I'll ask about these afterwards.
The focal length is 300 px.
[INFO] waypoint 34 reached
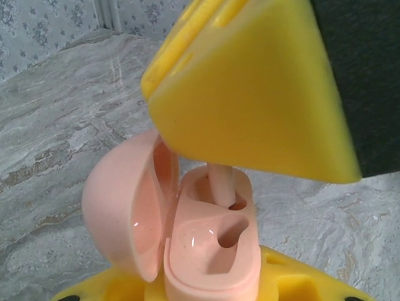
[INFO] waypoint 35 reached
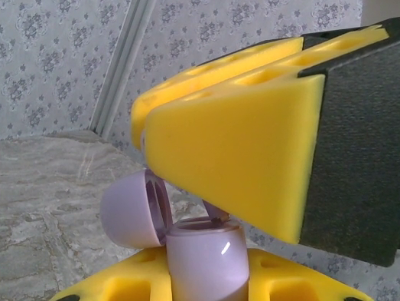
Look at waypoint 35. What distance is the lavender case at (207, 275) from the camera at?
6.5 centimetres.
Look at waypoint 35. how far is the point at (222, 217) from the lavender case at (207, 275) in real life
1.6 centimetres.
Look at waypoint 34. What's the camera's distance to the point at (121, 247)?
5.6 centimetres.
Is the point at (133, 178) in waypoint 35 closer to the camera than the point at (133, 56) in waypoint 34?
Yes.
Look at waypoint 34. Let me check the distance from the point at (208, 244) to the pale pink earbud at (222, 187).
1.6 centimetres.
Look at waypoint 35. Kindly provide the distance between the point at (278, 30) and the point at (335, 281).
66.7 centimetres.
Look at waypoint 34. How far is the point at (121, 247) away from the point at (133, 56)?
63.9 centimetres.
